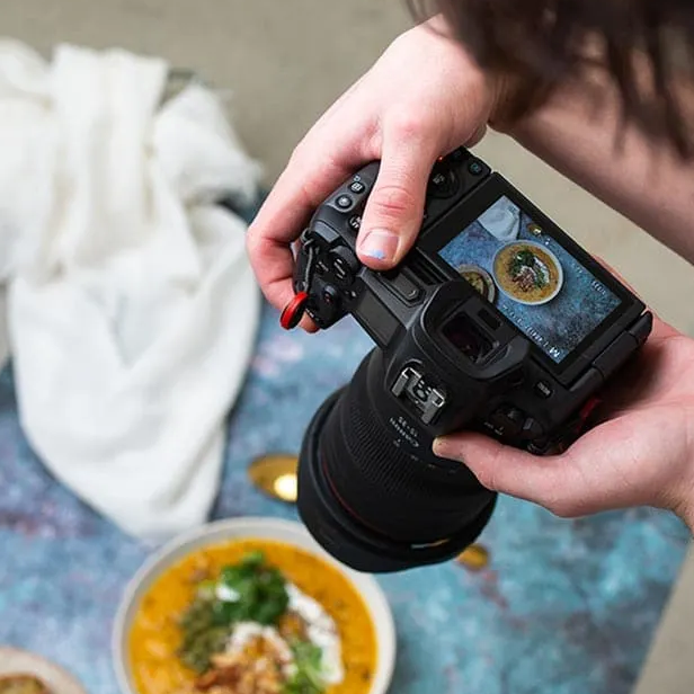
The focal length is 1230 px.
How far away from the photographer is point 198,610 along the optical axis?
3.80ft

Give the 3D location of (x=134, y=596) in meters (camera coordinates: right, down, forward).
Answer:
(-0.20, 0.23, 1.14)

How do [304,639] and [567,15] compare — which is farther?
[304,639]

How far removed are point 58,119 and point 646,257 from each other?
744 mm

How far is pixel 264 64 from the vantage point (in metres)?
1.76

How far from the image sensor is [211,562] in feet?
3.91

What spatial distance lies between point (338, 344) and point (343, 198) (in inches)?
28.4

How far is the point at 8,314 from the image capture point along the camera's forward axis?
143 cm

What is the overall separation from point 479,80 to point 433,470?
0.25 meters

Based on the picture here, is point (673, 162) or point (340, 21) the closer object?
point (673, 162)

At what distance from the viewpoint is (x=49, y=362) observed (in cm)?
132

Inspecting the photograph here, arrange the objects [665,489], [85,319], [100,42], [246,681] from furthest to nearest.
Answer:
[100,42]
[85,319]
[246,681]
[665,489]

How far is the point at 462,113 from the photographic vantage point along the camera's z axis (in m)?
0.77

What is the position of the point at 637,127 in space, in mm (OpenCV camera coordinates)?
(108, -81, 458)

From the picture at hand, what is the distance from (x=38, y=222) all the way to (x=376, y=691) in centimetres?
66

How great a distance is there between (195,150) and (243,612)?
1.90 ft

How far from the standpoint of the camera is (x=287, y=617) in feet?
3.81

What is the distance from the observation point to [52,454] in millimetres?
1275

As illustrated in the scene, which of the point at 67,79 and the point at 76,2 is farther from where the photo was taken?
the point at 76,2

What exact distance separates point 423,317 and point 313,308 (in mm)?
102

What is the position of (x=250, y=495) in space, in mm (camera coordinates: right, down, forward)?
(-101, 156, 1289)

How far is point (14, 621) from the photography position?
1.19 meters

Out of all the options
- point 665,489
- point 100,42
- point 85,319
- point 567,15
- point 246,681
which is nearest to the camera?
point 567,15
